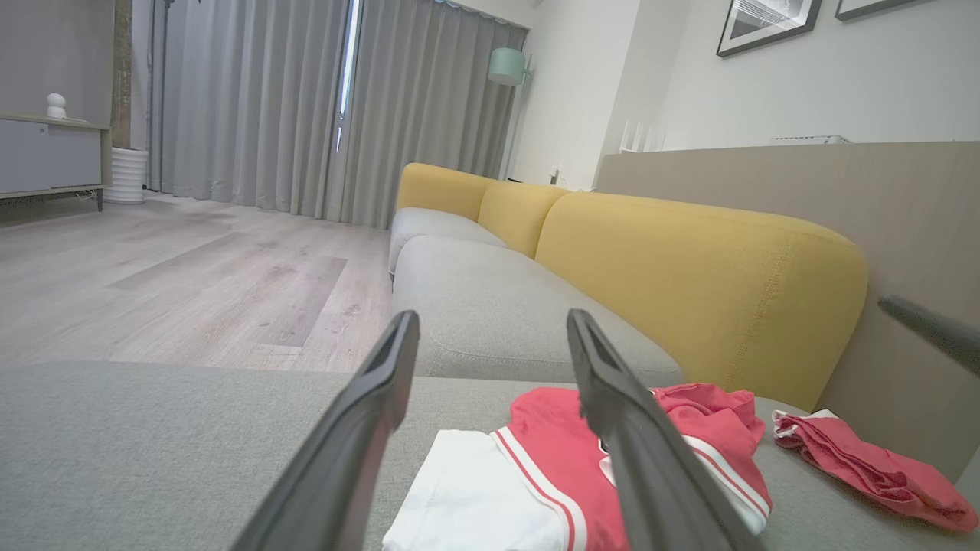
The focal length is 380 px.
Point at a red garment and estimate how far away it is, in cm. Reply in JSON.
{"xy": [890, 477], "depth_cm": 34.3}
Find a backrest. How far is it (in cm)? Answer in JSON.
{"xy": [736, 284], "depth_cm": 74.5}
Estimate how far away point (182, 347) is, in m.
1.012
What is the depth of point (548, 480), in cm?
28.5
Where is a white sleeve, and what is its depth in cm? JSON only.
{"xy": [471, 510], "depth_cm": 25.2}
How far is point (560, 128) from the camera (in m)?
2.407
